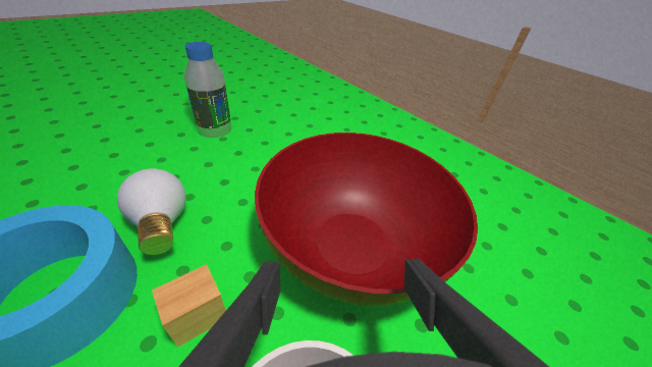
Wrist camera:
What's the z-distance of the bowl at x=363, y=215 from the camera? In centimetres, please. A rough figure will do. Digits only.
Answer: 31
What's the z-distance of the point at x=625, y=213 from the camera? In centimetres, please. A rough figure will do. Digits only.
Answer: 150
What's the z-distance of the bulb at x=152, y=207 from the camera? In centimetres, please. A rough figure will do. Digits only.
Answer: 25
